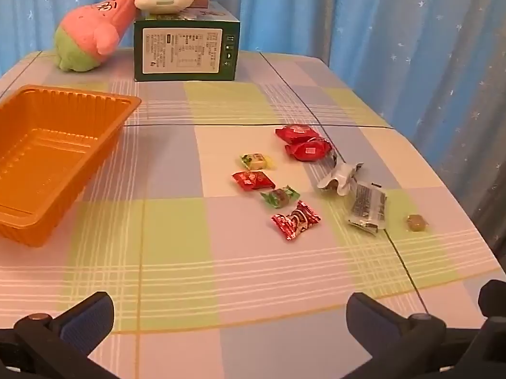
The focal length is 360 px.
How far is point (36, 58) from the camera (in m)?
0.743
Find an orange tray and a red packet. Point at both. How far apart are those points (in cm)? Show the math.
Orange tray: pixel (9, 179), depth ~ 41.5 cm
Red packet: pixel (252, 181), depth ~ 44.1 cm
Gap in the image plane ~ 32.5 cm
Depth gap = 44.1 - 41.5 = 2.6 cm
Distance = sqrt(gap in the image plane**2 + depth gap**2) = sqrt(32.5**2 + 2.6**2) = 32.6 cm
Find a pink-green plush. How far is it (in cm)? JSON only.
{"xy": [89, 33], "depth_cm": 62.5}
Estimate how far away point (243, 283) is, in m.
0.344
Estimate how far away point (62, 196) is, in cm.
34.4
